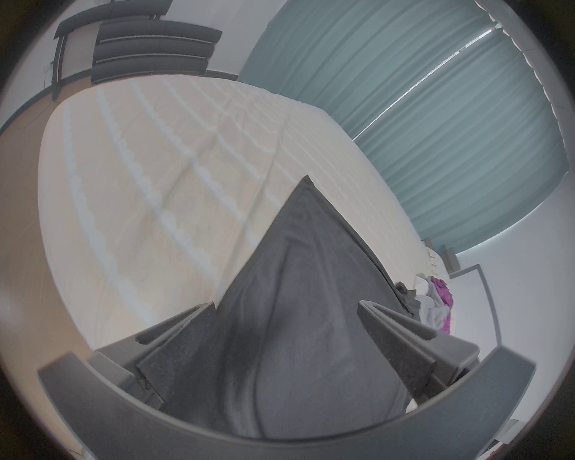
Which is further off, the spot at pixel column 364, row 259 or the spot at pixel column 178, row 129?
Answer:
spot at pixel column 364, row 259
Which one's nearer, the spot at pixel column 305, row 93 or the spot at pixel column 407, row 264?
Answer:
spot at pixel column 407, row 264
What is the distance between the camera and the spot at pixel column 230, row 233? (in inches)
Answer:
7
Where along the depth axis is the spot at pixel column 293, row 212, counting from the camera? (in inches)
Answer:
10
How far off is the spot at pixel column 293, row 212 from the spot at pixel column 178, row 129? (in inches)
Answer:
9
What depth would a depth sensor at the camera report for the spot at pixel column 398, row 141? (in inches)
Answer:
42
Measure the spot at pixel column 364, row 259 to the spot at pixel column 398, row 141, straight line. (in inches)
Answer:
55
